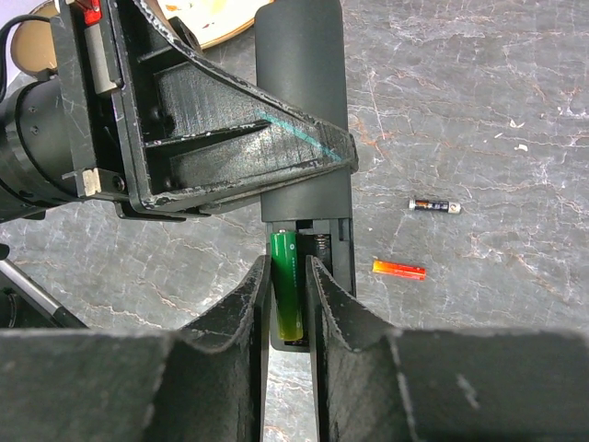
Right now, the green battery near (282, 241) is 0.013 m from the gripper tips.
